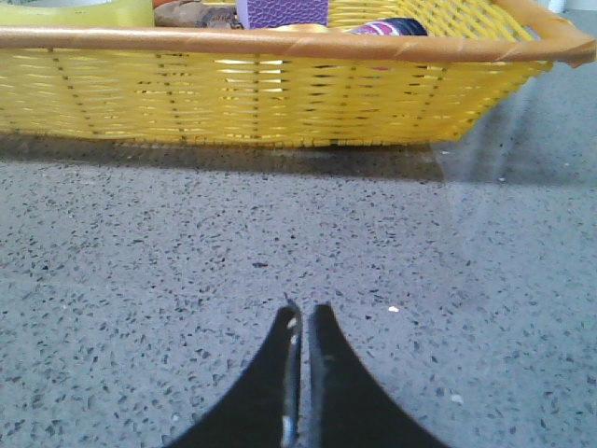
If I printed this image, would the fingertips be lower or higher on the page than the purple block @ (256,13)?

lower

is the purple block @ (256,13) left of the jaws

yes

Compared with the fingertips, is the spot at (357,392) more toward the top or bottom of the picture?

bottom

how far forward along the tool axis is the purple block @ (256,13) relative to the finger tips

around 254mm

